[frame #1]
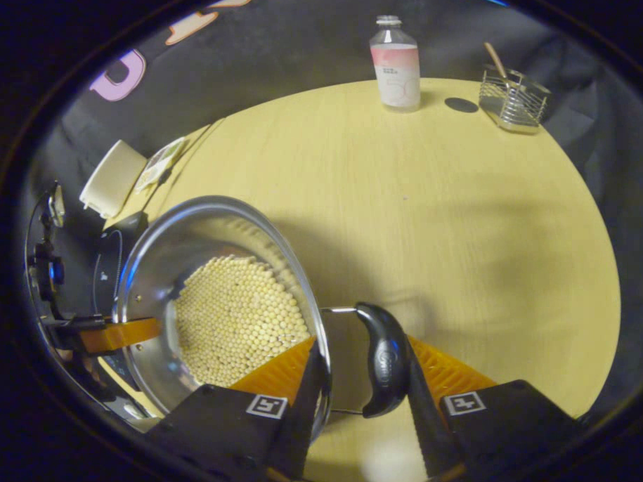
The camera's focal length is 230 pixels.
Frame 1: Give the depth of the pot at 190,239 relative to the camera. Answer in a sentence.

The range from the camera to the pot at 190,239 is 22.4 centimetres.

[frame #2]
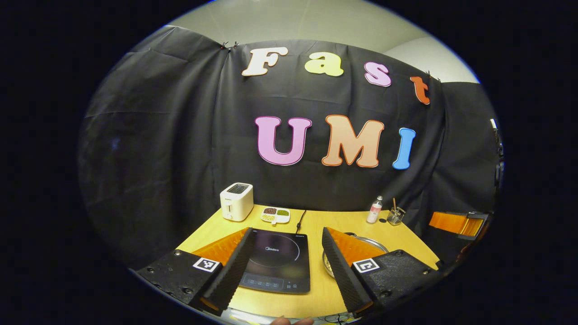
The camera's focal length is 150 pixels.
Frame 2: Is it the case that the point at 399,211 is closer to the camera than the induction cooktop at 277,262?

No.

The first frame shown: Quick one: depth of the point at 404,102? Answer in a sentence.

Relative to the camera, the point at 404,102 sits at a depth of 25.6 centimetres.

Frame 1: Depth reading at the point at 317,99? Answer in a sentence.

From the look of it, the point at 317,99 is 34.9 centimetres from the camera.

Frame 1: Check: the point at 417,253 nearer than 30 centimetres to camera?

Yes.

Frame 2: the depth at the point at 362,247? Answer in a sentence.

In camera coordinates, the point at 362,247 has a depth of 9.3 centimetres.

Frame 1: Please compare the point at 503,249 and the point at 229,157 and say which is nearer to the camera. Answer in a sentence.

Of the two, the point at 503,249 and the point at 229,157, the one nearest the camera is the point at 503,249.

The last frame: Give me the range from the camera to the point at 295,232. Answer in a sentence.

The distance between the camera and the point at 295,232 comes out to 58.3 centimetres.

